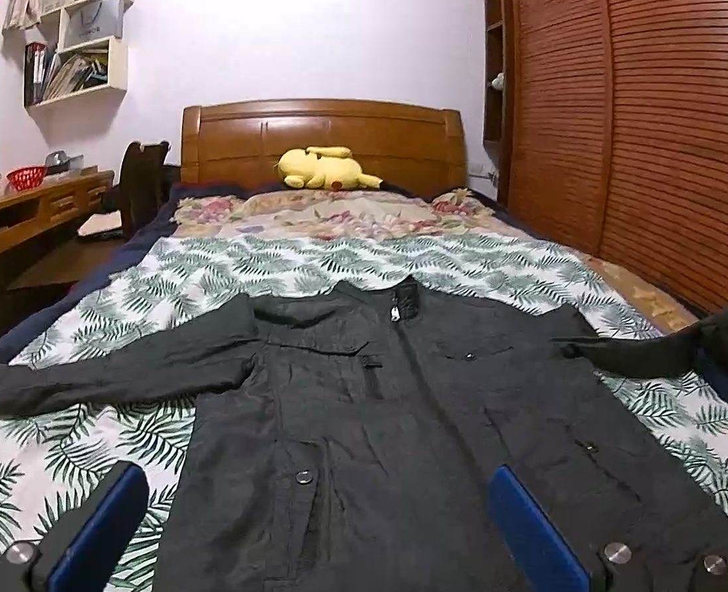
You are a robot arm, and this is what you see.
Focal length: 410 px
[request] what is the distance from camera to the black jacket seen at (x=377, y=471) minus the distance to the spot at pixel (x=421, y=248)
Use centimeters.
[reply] -81.7
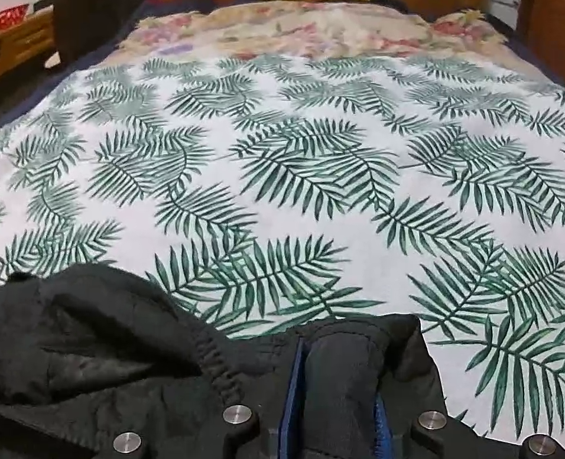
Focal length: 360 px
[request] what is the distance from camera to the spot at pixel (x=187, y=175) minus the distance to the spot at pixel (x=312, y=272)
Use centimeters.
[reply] 11.4
